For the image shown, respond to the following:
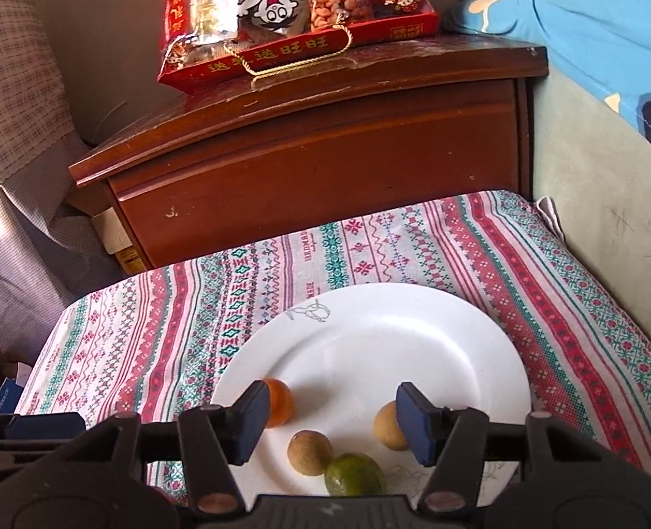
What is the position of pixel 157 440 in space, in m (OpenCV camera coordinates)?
(-0.042, 0.043, 0.082)

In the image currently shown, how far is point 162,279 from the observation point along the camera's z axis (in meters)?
0.391

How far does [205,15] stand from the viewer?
44.0 centimetres

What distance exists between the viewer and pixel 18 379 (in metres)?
0.450

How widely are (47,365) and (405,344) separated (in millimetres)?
385

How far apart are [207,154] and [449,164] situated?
236mm

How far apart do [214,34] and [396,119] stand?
31.0 centimetres

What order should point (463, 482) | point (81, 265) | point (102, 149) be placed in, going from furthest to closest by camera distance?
1. point (81, 265)
2. point (102, 149)
3. point (463, 482)

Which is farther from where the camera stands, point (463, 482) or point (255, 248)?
point (255, 248)

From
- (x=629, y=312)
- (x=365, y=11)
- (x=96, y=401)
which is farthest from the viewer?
(x=365, y=11)

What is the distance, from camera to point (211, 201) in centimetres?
38.5

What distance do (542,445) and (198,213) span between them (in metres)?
0.385

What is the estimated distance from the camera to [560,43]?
238 mm

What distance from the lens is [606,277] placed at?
0.844 feet

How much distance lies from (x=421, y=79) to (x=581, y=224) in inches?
7.46

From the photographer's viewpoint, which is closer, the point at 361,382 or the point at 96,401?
the point at 361,382

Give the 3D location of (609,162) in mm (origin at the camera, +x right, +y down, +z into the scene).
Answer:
(211, -82, 224)

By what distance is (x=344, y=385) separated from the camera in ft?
0.803

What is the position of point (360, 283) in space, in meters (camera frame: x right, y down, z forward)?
(0.030, 0.016, 0.330)

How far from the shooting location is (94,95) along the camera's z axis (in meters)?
0.672

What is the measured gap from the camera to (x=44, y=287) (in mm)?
494

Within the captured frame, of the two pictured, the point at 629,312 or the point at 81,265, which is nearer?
the point at 629,312

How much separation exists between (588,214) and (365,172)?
0.695ft
